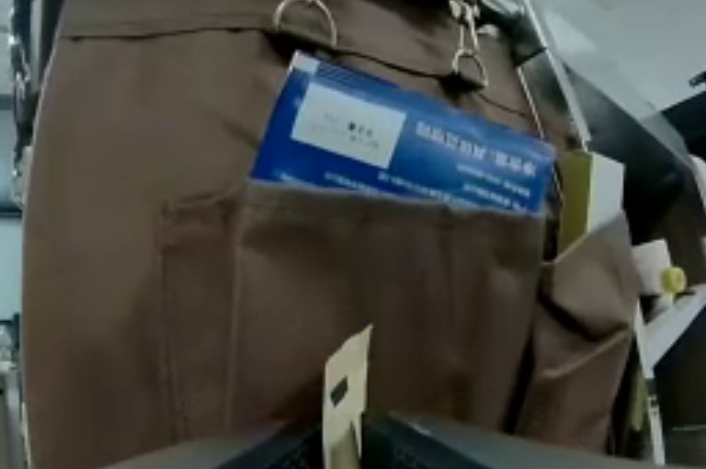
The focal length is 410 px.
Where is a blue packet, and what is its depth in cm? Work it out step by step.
Position in the image: (404, 142)
Endpoints: (270, 117), (551, 155)
Apparent span = sqrt((551 - 270)^2 + (155 - 117)^2) = 284 px
Real span ≈ 9.5 cm
Depth = focal length * real span / apparent span = 410 * 9.5 / 284 = 13.7 cm
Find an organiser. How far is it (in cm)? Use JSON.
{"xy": [158, 304], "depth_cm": 12.5}
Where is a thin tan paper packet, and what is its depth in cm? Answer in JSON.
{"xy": [348, 384], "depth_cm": 10.8}
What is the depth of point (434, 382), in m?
0.11
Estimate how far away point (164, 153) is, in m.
0.14
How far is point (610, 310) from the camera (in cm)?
15.1
